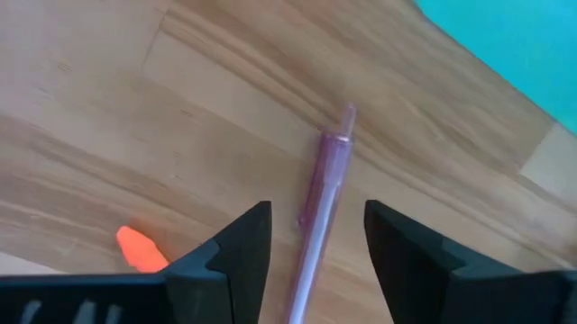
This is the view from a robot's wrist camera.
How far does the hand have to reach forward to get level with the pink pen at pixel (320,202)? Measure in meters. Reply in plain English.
The along-axis distance from the fingertips to the pink pen at pixel (320,202) works out to 0.019 meters.
